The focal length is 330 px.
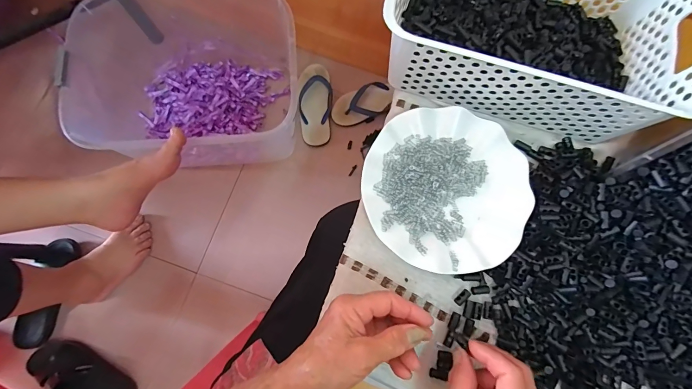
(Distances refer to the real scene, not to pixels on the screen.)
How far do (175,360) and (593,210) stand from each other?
35.23 inches

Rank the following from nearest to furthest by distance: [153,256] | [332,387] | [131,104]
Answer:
[332,387] → [153,256] → [131,104]

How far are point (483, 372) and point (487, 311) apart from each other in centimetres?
6.6

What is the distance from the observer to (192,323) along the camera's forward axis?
82.4 centimetres

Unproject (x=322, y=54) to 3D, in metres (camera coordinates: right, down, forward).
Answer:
(-0.065, -0.383, 0.907)

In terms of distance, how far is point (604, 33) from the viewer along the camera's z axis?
415mm

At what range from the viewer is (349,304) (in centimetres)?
29.5

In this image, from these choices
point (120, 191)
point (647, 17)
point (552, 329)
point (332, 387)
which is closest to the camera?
point (332, 387)

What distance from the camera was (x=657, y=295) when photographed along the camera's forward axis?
34.3cm

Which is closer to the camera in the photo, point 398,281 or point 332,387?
point 332,387

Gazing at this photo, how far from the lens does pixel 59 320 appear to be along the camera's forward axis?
0.792m

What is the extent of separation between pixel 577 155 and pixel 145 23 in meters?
1.015

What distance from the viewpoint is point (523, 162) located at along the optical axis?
37.5 centimetres

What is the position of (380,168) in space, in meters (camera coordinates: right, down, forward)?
(0.039, -0.030, 0.374)

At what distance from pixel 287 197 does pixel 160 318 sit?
16.84 inches

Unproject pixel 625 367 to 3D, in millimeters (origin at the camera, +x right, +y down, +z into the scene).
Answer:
(287, 178, 340)

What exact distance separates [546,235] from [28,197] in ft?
2.351

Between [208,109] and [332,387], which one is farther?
[208,109]

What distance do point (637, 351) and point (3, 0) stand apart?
1529mm

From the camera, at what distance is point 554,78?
305 mm

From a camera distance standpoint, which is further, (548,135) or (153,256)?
(153,256)

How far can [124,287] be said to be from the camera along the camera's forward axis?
0.821m

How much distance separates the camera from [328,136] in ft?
2.991
